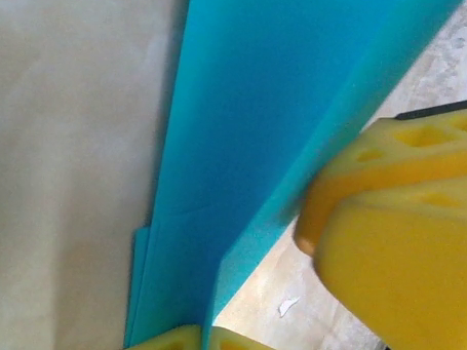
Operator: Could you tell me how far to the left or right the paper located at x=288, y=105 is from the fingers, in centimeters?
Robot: Right 1.3 centimeters.
